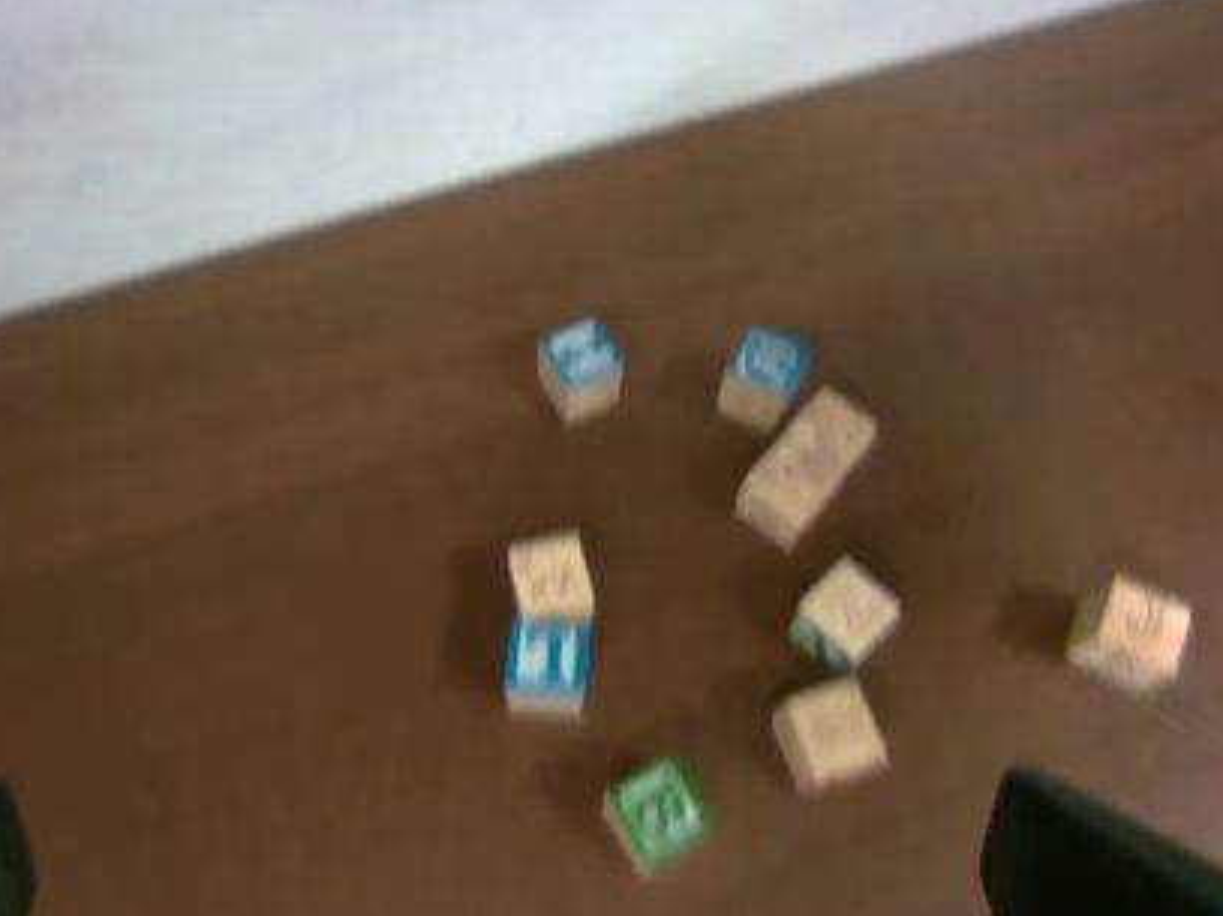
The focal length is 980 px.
Operator: Do you know how wide the blue-faced block at <548, 659> is?
Robot: 31mm
Operator: How wide do my fingers need to spread to hold the green-lettered block at <653, 809>?
Robot: 32mm
